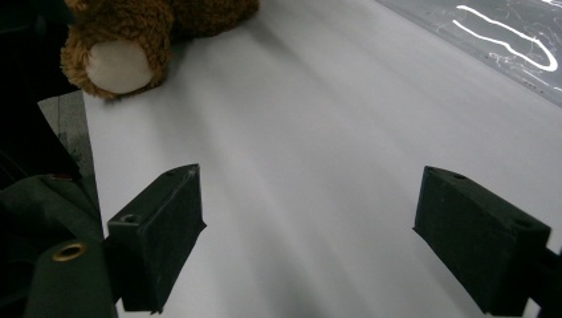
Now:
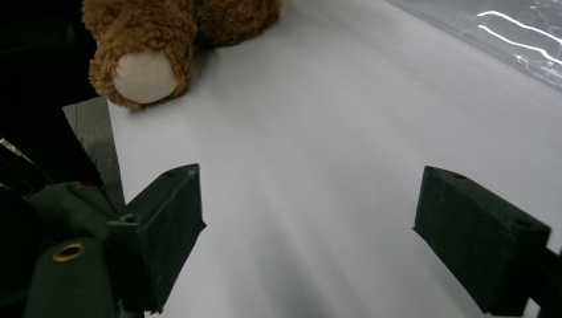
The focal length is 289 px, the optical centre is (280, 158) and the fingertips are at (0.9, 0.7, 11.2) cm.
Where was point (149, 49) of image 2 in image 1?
[122, 38]
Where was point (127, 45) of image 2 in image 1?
[99, 34]
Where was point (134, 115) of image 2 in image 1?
[109, 106]
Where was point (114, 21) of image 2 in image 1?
[86, 9]
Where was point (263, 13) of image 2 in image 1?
[241, 5]
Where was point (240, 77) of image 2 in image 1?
[218, 68]
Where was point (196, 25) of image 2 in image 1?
[173, 15]
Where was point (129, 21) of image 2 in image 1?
[100, 9]
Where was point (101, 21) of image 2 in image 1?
[75, 9]
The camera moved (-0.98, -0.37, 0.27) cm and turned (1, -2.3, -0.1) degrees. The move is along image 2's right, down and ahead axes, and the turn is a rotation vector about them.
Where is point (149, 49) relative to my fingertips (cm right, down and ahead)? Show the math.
Match in image 1: (122, 38)
Lens distortion: small
With the camera's turn undone = (122, 38) rotated by (-1, 2.3, 0.1) degrees = (138, 46)
Shift in x = 138 - 149 = -11 px
Pixels from centre = 138 - 280 = -142 px
Depth = (focal length * move right - pixels from centre * move ahead) / shift = (289 * (-0.98) - (-142) * 0.27) / (-11) = (-283.22 - (-38.34)) / (-11) = -244.88 / (-11) = 22.3 cm
Right of the camera = (x - centre x) * depth / focal length = (149 - 280) * 22.3 / 289 = -10.1 cm
Down from the camera = (y - centre y) * depth / focal length = (49 - 158) * 22.3 / 289 = -8.4 cm
From the fingertips = (right, down, depth) - fingertips = (-10.1, -8.4, 22.3) - (0.9, 0.7, 11.2) = (-11.0, -9.1, 11.1) cm
Is that point where the fingertips would close? no
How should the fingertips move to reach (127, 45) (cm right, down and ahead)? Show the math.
Match in image 1: (99, 34)
Lens distortion: small
With the camera's turn undone = (99, 34) rotated by (-1, 2.3, 0.1) degrees = (116, 42)
Shift in x = 116 - 127 = -11 px
Pixels from centre = 116 - 280 = -164 px
Depth = (focal length * move right - pixels from centre * move ahead) / shift = (289 * (-0.98) - (-164) * 0.27) / (-11) = (-283.22 - (-44.28)) / (-11) = -238.94 / (-11) = 21.7 cm
Right of the camera: about -11.6 cm
Down from the camera: about -8.6 cm
From the fingertips = (right, down, depth) - fingertips = (-11.6, -8.6, 21.7) - (0.9, 0.7, 11.2) = (-12.5, -9.3, 10.5) cm
Is that point where the fingertips would close? no
